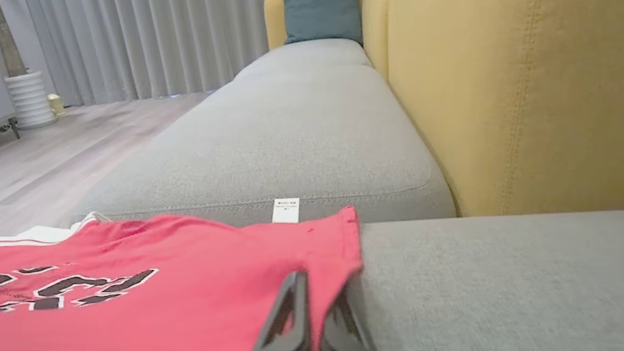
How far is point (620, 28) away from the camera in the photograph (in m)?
0.397

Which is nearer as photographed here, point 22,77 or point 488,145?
point 488,145

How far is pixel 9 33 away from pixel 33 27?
26.46 inches

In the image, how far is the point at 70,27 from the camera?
142.44 inches

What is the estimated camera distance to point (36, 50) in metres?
3.579

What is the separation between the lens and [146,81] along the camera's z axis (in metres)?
3.729

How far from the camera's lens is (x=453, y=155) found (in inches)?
23.62

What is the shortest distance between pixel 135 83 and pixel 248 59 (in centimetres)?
103.1

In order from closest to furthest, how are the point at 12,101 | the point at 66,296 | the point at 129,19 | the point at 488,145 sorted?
the point at 66,296, the point at 488,145, the point at 12,101, the point at 129,19

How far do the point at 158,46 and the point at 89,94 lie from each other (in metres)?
0.801

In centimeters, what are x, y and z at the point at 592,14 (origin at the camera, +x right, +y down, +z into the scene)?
(25.5, -14.5, 39.7)

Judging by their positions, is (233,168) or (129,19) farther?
(129,19)

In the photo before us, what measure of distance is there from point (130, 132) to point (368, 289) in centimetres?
259.1

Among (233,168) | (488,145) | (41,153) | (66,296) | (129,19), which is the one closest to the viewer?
(66,296)

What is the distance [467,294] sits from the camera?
0.803 feet

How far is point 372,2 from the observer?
1.918 m

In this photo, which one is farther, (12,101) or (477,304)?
(12,101)

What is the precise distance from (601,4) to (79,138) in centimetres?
277.5

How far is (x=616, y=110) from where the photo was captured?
42.0cm

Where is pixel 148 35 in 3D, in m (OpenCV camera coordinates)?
(-1.347, -1.132, 3.607)

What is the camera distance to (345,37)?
2.568 m

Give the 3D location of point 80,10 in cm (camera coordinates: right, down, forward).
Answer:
(-188.5, -132.5, 356.9)
